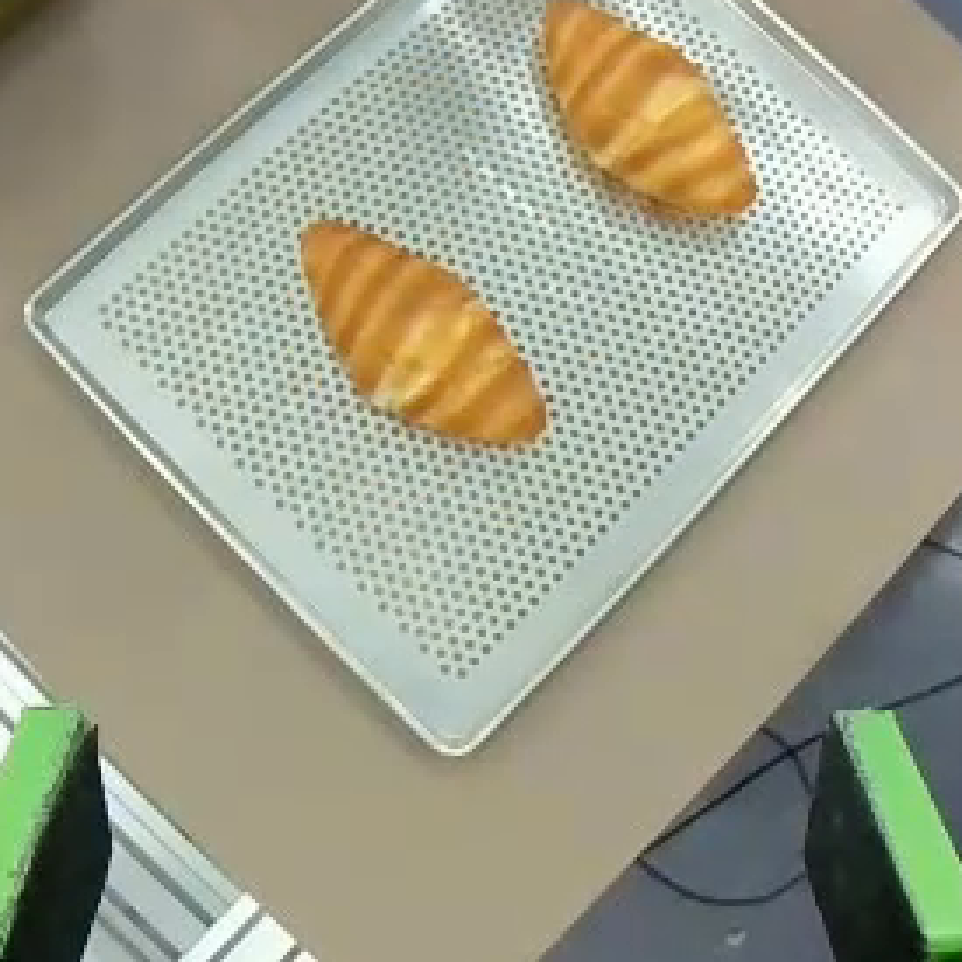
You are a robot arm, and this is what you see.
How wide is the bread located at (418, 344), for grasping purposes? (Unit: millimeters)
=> 68
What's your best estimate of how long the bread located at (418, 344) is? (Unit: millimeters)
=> 143
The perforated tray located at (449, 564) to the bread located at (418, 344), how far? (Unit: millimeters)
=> 108
